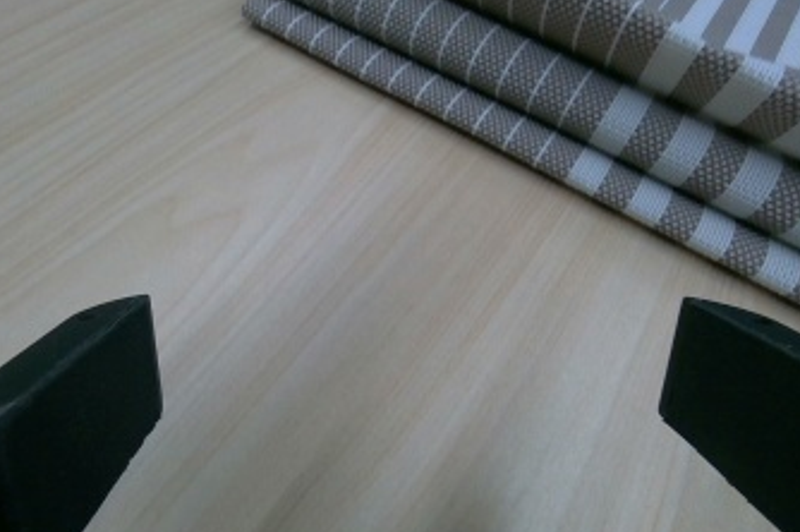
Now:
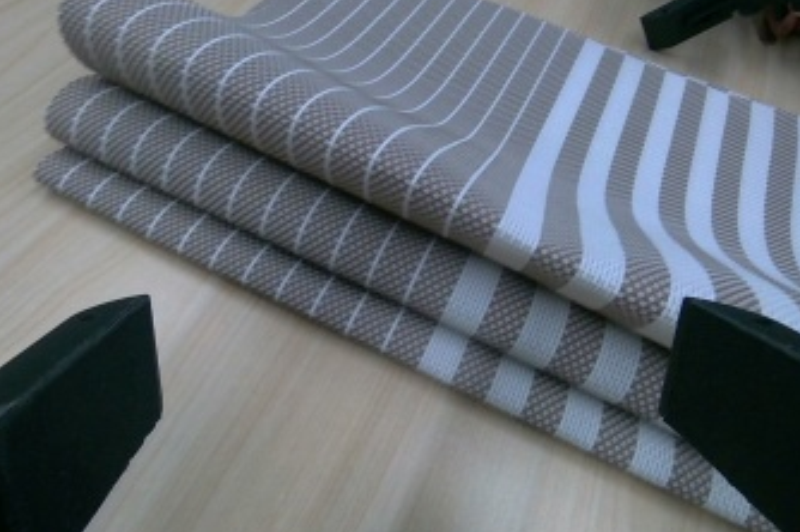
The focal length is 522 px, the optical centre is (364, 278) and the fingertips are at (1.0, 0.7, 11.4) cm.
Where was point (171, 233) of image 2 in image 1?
[355, 59]
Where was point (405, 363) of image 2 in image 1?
[556, 173]
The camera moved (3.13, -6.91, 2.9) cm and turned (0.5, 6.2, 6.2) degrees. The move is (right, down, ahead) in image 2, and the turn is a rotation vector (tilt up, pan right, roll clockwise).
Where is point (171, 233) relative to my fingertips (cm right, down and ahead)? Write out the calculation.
In image 1: (355, 59)
Lens distortion: small
With the camera's turn undone = (355, 59) rotated by (-0.5, -6.2, -6.2) degrees = (275, 67)
Disparity in y = 67 - 233 = -166 px
Pixels from centre = 67 - 278 = -211 px
Depth = (focal length × move down - pixels from centre × move ahead) / disparity = (522 × (-6.91) - (-211) × 2.9) / (-166) = (-3607.02 - (-611.9)) / (-166) = -2995.12 / (-166) = 18.0 cm
Right of the camera = (x - centre x) × depth / focal length = (171 - 364) × 18.0 / 522 = -6.7 cm
Down from the camera = (y - centre y) × depth / focal length = (233 - 278) × 18.0 / 522 = -1.6 cm
Offset = (right, down, depth) - fingertips = (-6.7, -1.6, 18.0) - (1.0, 0.7, 11.4) = (-7.7, -2.3, 6.6) cm
Is that point where the fingertips would close? no
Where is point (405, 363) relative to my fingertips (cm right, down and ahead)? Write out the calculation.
In image 1: (556, 173)
Lens distortion: small
With the camera's turn undone = (556, 173) rotated by (-0.5, -6.2, -6.2) degrees = (482, 165)
Disparity in y = 165 - 363 = -198 px
Pixels from centre = 165 - 278 = -113 px
Depth = (focal length × move down - pixels from centre × move ahead) / disparity = (522 × (-6.91) - (-113) × 2.9) / (-198) = (-3607.02 - (-327.7)) / (-198) = -3279.32 / (-198) = 16.6 cm
Right of the camera = (x - centre x) × depth / focal length = (405 - 364) × 16.6 / 522 = 1.3 cm
Down from the camera = (y - centre y) × depth / focal length = (363 - 278) × 16.6 / 522 = 2.7 cm
Offset = (right, down, depth) - fingertips = (1.3, 2.7, 16.6) - (1.0, 0.7, 11.4) = (0.3, 2.0, 5.2) cm
Is that point where the fingertips would close? no
